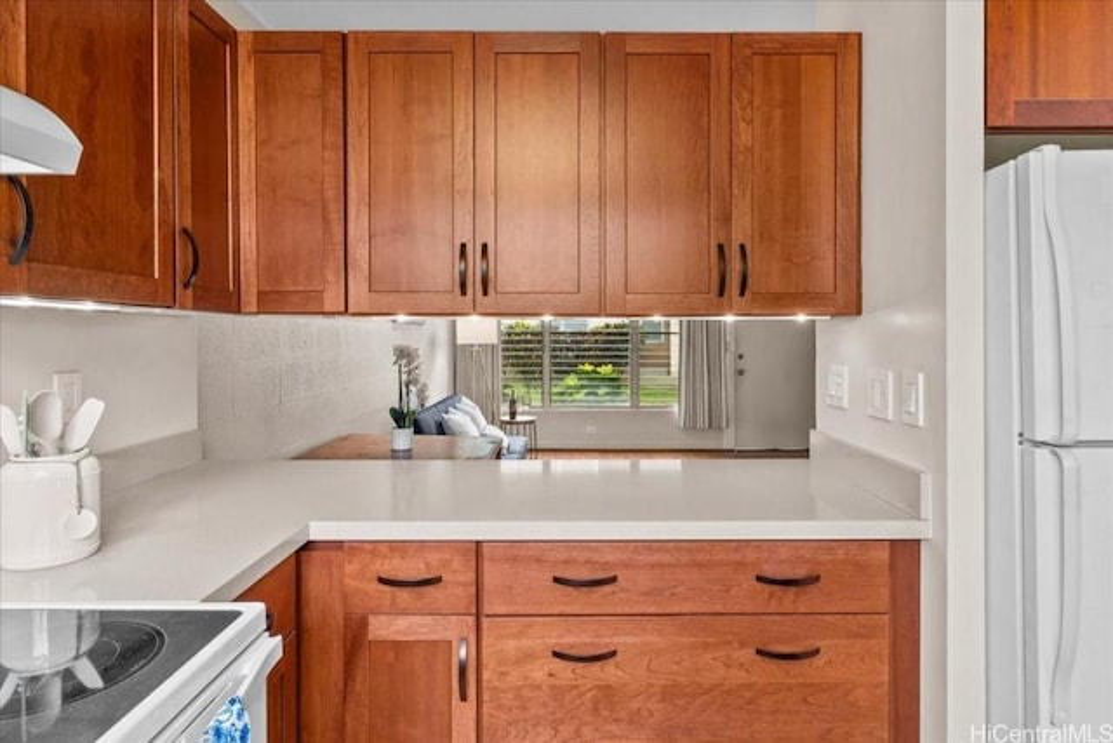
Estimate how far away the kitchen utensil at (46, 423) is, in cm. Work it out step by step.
Endpoints: (47, 389), (46, 456)
Real size ≈ 13.5 cm
Size in the image = √((47 - 46)² + (456 - 389)²) = 67 px
Focal length ≈ 780 px
Depth = focal length · real size / size in the image = 780 · 13.5 / 67 = 157.2 cm
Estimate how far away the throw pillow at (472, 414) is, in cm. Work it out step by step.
Endpoints: (459, 398), (486, 425)
Real size ≈ 31.8 cm
Size in the image = √((486 - 459)² + (425 - 398)²) = 38 px
Depth = focal length · real size / size in the image = 780 · 31.8 / 38 = 652.7 cm
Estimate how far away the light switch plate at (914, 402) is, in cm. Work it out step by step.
Endpoints: (913, 371), (913, 426)
Real size ≈ 12.3 cm
Size in the image = 426 - 371 = 55 px
Depth = focal length · real size / size in the image = 780 · 12.3 / 55 = 174.4 cm
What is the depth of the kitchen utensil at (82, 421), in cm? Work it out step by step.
Endpoints: (96, 397), (68, 453)
Real size ≈ 12.4 cm
Size in the image = √((96 - 68)² + (453 - 397)²) = 63 px
Depth = focal length · real size / size in the image = 780 · 12.4 / 63 = 153.5 cm
